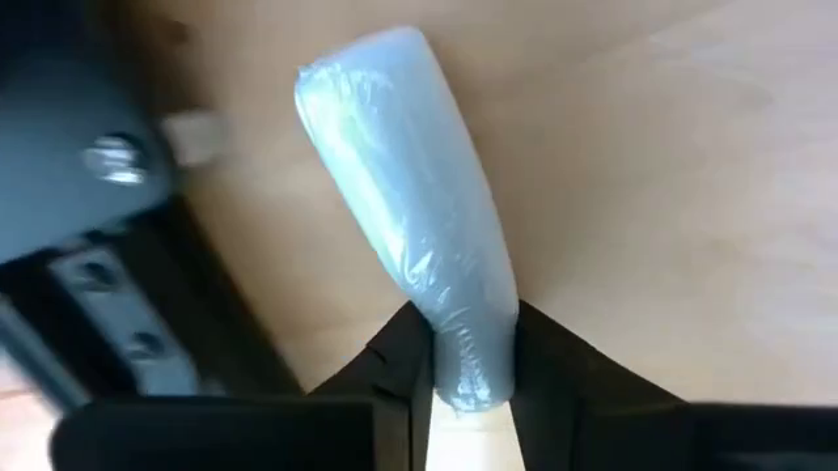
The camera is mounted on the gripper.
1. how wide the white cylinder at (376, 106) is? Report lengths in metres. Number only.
0.025
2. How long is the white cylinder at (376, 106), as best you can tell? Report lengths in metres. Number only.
0.072
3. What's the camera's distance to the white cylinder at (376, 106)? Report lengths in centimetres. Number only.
7.6
